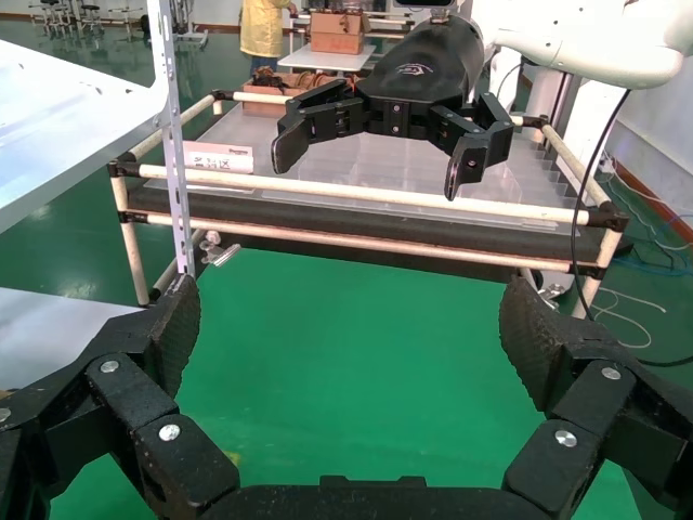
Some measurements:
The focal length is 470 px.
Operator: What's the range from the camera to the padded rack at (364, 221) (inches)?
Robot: 39.4 in
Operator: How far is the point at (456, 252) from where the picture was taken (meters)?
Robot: 0.973 m
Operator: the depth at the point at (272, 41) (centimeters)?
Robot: 381.4 cm
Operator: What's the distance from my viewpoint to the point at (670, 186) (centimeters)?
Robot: 271.8 cm
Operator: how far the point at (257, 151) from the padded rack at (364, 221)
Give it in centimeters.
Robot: 39.7 cm
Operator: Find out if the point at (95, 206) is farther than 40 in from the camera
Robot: Yep
